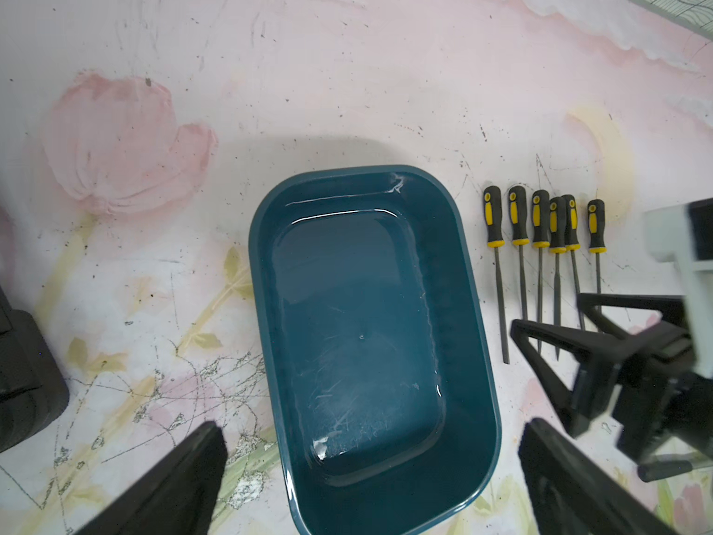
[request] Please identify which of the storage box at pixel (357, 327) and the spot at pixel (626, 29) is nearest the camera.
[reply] The storage box at pixel (357, 327)
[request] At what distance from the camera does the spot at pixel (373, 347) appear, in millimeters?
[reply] 287 millimeters
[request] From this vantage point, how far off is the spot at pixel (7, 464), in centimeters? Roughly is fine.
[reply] 22 centimeters
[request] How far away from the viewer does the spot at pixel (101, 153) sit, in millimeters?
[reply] 247 millimeters
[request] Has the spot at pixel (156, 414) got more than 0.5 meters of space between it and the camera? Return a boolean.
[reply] False
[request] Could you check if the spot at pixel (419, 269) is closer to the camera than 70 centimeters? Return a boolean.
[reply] True
